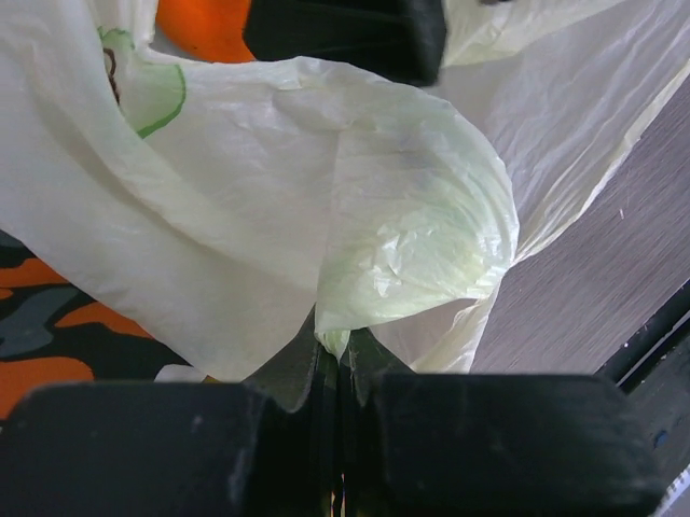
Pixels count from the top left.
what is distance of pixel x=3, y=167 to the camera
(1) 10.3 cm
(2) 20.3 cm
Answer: 2
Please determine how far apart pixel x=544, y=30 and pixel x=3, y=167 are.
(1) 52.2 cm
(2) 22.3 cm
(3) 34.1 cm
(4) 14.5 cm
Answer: 3
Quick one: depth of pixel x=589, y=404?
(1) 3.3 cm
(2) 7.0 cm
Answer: 1
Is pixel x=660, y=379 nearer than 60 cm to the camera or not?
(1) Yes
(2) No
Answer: 1
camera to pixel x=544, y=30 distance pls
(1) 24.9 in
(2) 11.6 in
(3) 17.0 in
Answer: 2
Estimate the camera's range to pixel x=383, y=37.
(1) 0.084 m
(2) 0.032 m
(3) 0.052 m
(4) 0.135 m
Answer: 4
